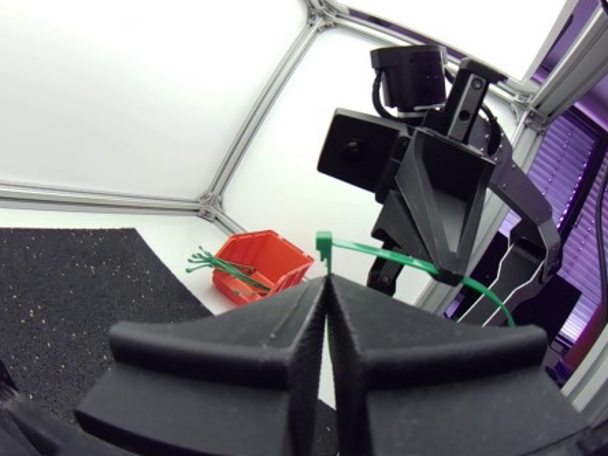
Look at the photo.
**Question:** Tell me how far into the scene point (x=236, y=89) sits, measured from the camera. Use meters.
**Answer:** roughly 0.825 m

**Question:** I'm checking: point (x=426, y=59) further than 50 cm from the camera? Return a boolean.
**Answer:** false

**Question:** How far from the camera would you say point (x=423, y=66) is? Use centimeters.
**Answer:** roughly 20.2 cm

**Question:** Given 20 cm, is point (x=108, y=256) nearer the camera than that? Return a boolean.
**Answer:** false

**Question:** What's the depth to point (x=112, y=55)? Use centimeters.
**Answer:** roughly 46.2 cm

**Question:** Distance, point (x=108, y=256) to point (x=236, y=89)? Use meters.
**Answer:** roughly 0.586 m

